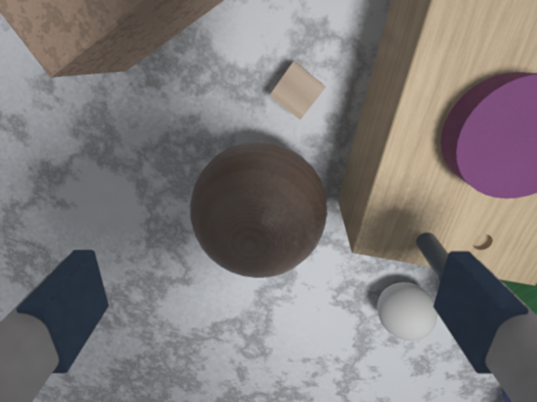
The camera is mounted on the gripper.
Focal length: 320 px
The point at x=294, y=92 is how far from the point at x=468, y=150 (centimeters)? 7.8 cm
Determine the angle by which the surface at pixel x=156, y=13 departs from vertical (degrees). 0°
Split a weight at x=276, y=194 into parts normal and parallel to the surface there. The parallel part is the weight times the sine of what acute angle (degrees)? 38°
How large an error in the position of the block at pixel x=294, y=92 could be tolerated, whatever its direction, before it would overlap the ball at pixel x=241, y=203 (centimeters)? 1.4 cm
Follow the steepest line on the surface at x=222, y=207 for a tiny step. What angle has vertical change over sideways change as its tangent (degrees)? 35°
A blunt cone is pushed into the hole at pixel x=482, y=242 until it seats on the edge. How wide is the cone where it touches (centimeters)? 0.8 cm
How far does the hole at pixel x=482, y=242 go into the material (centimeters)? 0.3 cm
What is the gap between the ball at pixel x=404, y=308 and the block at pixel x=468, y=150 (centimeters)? 4.1 cm
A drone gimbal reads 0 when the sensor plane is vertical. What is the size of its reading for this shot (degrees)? 65°
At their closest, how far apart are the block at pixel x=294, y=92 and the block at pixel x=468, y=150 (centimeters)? 2.3 cm
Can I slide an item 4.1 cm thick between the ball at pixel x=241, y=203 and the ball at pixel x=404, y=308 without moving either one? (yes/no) yes
